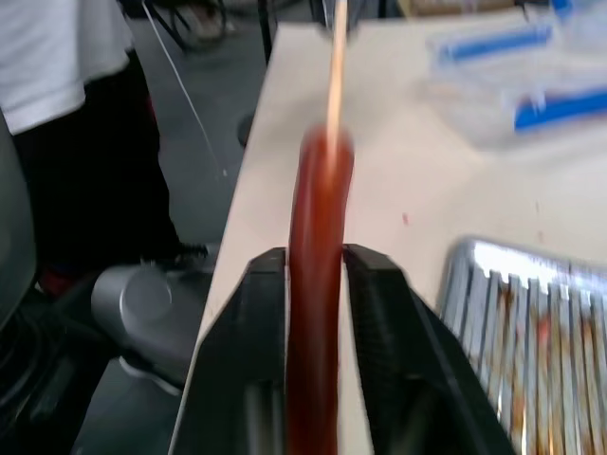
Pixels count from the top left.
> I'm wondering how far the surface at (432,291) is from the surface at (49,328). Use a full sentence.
The surface at (49,328) and the surface at (432,291) sit about 12.6 inches from each other.
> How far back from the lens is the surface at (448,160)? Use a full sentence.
Relative to the camera, the surface at (448,160) sits at a depth of 14.0 inches.
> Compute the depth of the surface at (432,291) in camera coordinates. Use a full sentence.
The surface at (432,291) lies at roughly 10.2 inches from the camera.
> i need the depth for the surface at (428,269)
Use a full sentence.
The surface at (428,269) appears at a camera distance of 10.7 inches.
